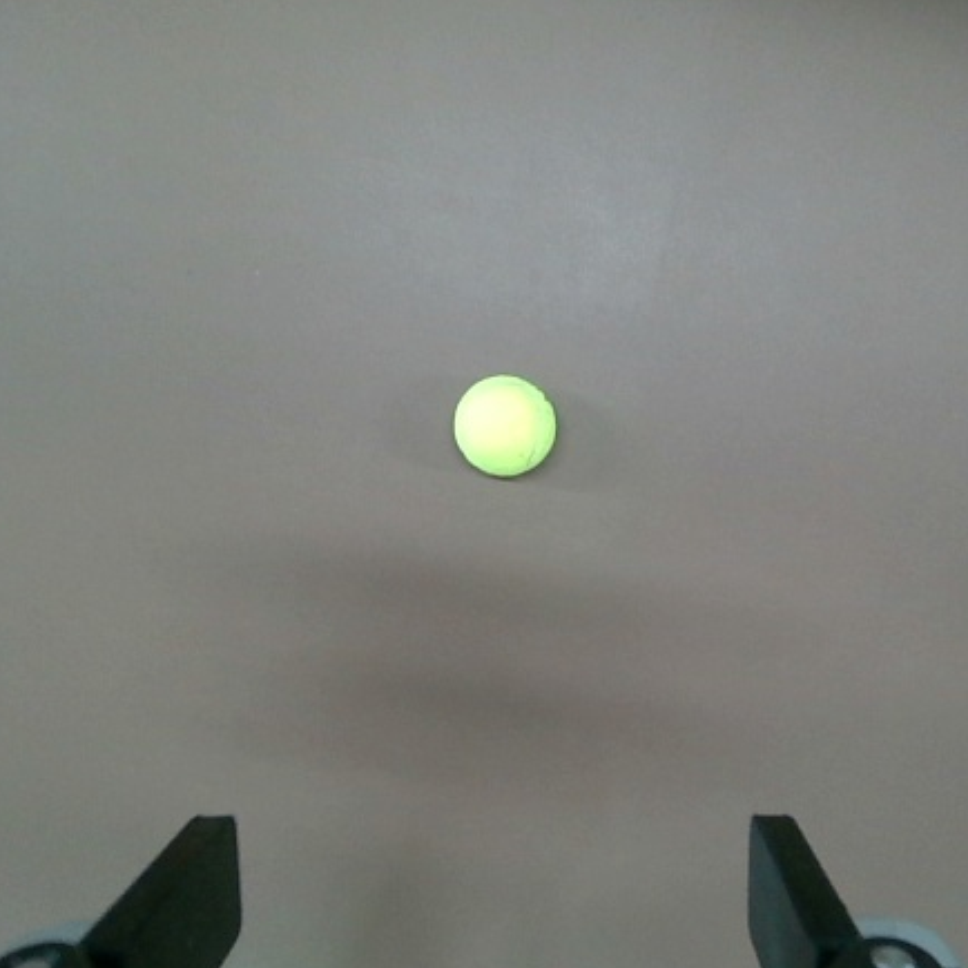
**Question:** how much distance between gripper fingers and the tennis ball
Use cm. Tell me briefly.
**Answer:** It measures 40.9 cm.

